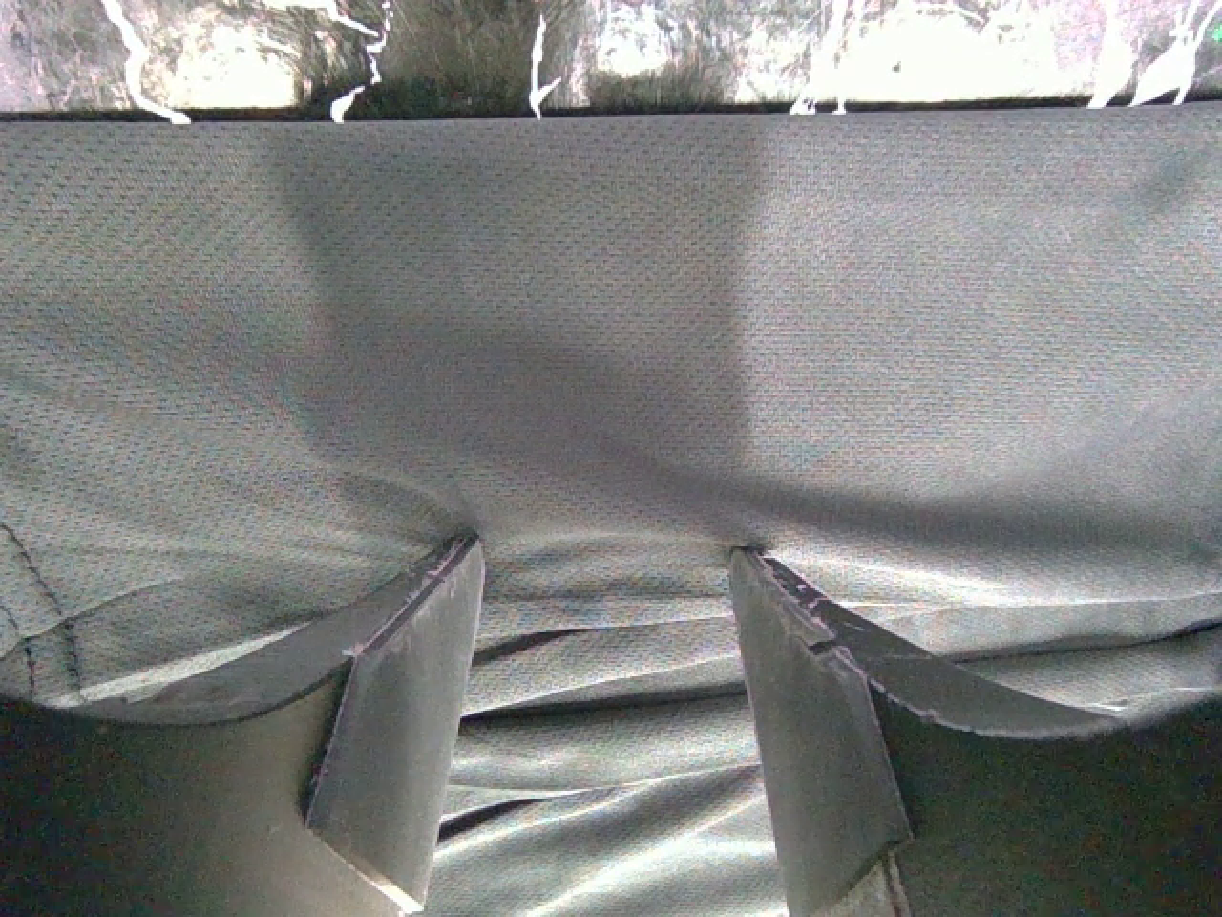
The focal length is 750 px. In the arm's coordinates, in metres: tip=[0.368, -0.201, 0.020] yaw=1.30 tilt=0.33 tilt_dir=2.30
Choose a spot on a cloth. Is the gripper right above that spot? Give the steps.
Cloth: at (892, 352)
Spot straight below the gripper: (600, 546)
Error right in the image ≈ 0.055 m
Error up in the image ≈ 0.040 m
Image right, in the arm's axes = (cos(yaw), sin(yaw)) = (cos(1.30), sin(1.30)) = (0.267, 0.964)
Image up, in the arm's axes = (-sin(yaw), cos(yaw)) = (-0.964, 0.267)
Move = error right × image right + error up × image up = 0.055 × (0.267, 0.964) + 0.040 × (-0.964, 0.267) = (-0.024, 0.064) m
Goal = tip + move = (0.368, -0.201) + (-0.024, 0.064) = (0.344, -0.137) m
Distance to move = √((-0.024)² + 0.064²) = 0.068 m
Lined up (within 0.02 m)? 0.068 ≥ 0.02, so no
